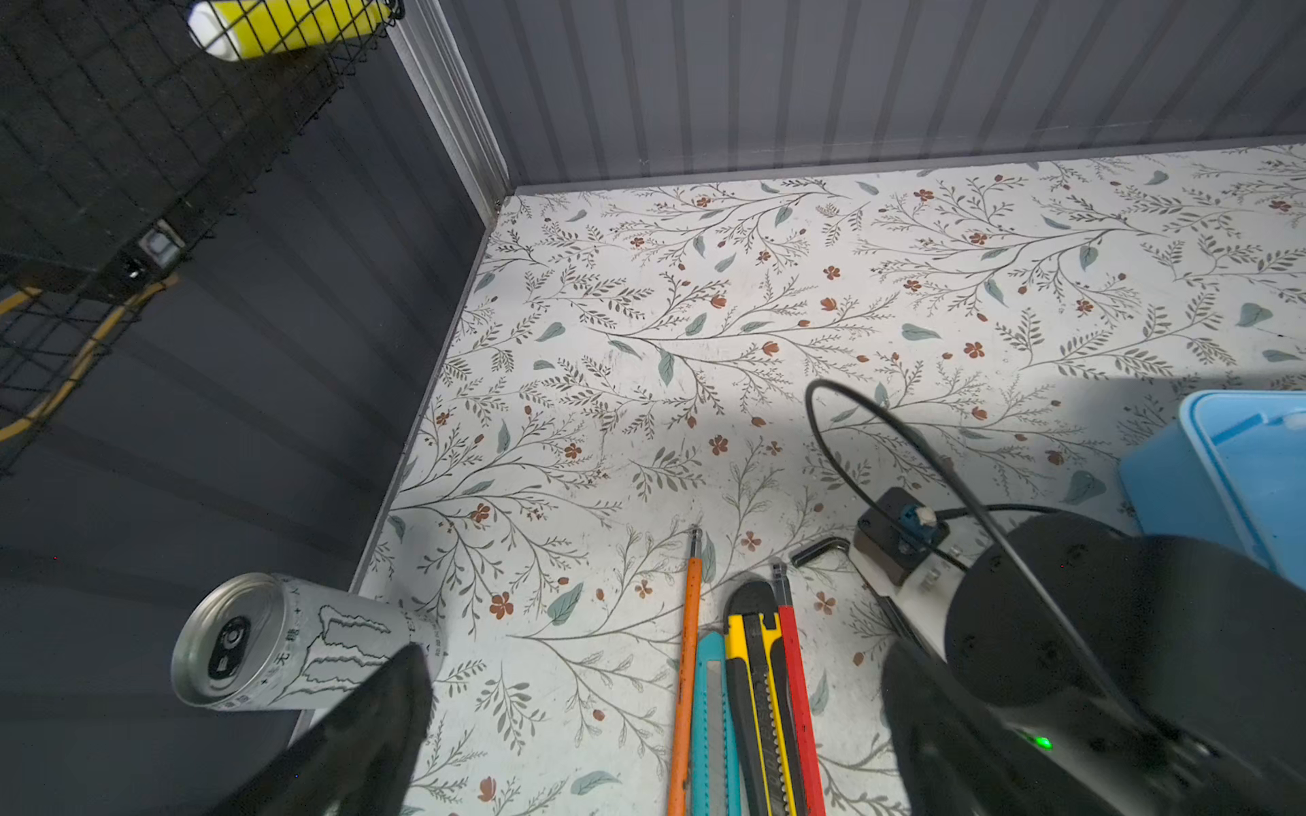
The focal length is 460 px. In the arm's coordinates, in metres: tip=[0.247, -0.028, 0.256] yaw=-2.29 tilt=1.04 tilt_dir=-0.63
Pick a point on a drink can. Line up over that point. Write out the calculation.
Drink can: at (283, 643)
Where the gripper would land: (703, 707)
Offset right in the image ≈ -0.188 m
Offset up in the image ≈ 0.022 m
Image right, in the arm's axes = (cos(yaw), sin(yaw)) = (cos(-2.29), sin(-2.29)) = (-0.659, -0.752)
Image up, in the arm's axes = (-sin(yaw), cos(yaw)) = (0.752, -0.659)
Move = offset right · image right + offset up · image up = -0.188 · (-0.659, -0.752) + 0.022 · (0.752, -0.659) = (0.140, 0.127) m
Goal = tip + move = (0.247, -0.028) + (0.140, 0.127) = (0.387, 0.099) m
Length of the move = √(0.140² + 0.127²) = 0.189 m
Lined up before the move (within 0.02 m)? 0.189 ≥ 0.02, so no
